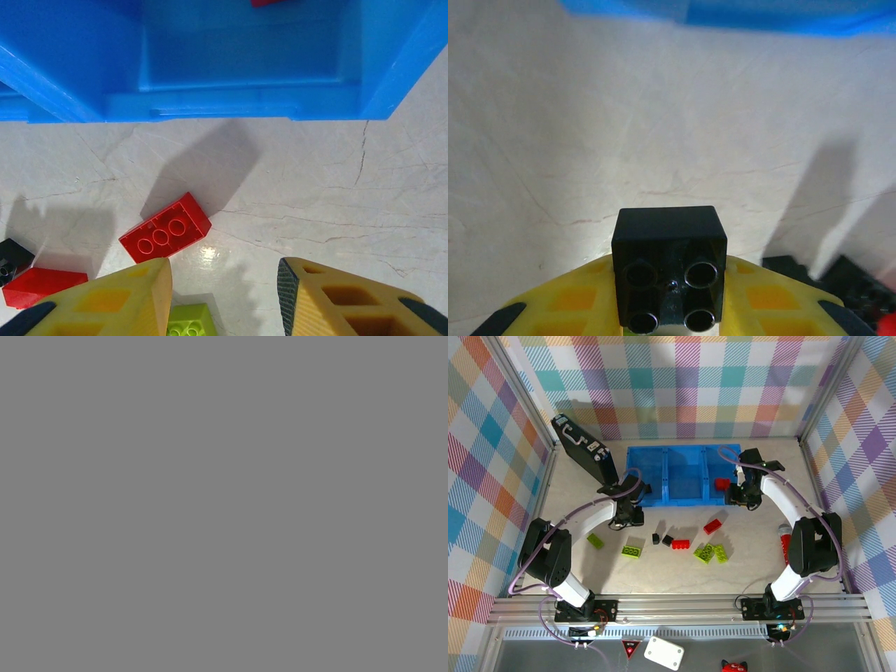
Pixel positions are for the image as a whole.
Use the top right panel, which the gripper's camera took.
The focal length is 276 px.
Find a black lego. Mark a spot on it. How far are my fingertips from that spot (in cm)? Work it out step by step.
Where the fingertips would meet: at (670, 273), depth ≈ 9.3 cm
Black lego: at (669, 266), depth ≈ 8.0 cm
Forward = object depth - fingertip depth = 8.0 - 9.3 = -1.3 cm
Right of the fingertips ≈ -0.1 cm
Down from the fingertips ≈ -0.7 cm
Total distance = √(forward² + right² + down²) = √((-1.3)² + (-0.1)² + (-0.7)²) = 1.5 cm
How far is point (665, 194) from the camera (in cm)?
14.9
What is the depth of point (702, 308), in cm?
8.1
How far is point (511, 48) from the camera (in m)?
0.13
